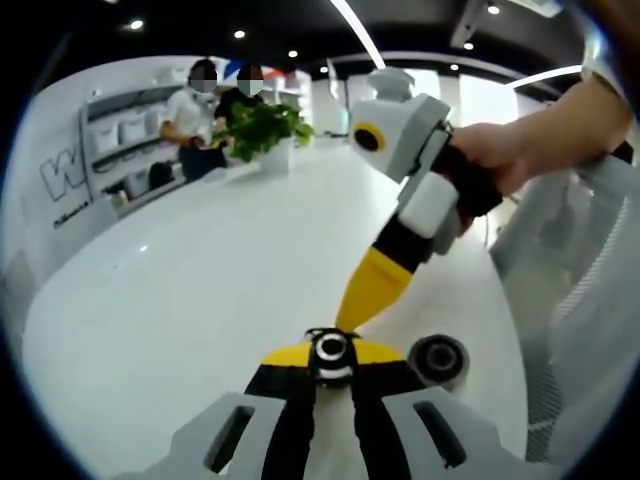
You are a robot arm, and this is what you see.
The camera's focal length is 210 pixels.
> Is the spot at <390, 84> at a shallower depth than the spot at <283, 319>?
yes
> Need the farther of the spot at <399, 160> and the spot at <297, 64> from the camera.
spot at <297, 64>
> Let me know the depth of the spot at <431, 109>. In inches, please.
4.5
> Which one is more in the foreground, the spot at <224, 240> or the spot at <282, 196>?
spot at <224, 240>
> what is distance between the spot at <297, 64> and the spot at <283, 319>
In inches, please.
197.7
